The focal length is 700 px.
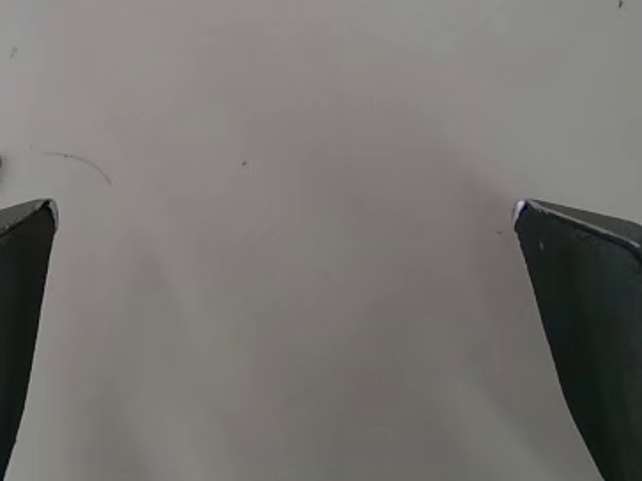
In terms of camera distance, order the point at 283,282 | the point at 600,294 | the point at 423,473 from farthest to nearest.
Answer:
the point at 283,282 > the point at 423,473 > the point at 600,294

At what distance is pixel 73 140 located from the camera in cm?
16.0

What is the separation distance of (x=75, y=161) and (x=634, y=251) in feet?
0.391

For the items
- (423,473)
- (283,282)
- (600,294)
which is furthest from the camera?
(283,282)

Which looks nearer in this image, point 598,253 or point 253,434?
point 598,253

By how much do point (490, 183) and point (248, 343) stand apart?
0.051m

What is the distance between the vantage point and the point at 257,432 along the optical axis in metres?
0.121

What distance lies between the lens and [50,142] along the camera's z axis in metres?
0.161

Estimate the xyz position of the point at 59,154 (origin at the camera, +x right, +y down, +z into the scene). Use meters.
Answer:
(-0.061, -0.020, 0.159)

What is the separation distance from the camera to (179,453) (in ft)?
0.401

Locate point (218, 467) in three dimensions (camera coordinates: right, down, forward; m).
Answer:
(-0.017, 0.038, 0.120)

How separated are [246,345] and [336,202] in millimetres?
32

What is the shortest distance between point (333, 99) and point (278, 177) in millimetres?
21

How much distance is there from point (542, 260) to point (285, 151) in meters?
0.060

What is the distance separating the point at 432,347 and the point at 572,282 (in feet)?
0.101

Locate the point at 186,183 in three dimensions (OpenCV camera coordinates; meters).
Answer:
(-0.028, -0.012, 0.146)

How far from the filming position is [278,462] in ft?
0.390

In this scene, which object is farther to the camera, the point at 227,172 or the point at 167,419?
the point at 227,172

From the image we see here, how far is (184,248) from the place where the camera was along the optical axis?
0.454 ft

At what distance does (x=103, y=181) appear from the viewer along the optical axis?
0.151 meters

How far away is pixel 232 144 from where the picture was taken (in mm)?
148

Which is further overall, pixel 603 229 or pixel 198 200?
pixel 198 200

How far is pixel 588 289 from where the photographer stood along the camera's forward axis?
0.292ft
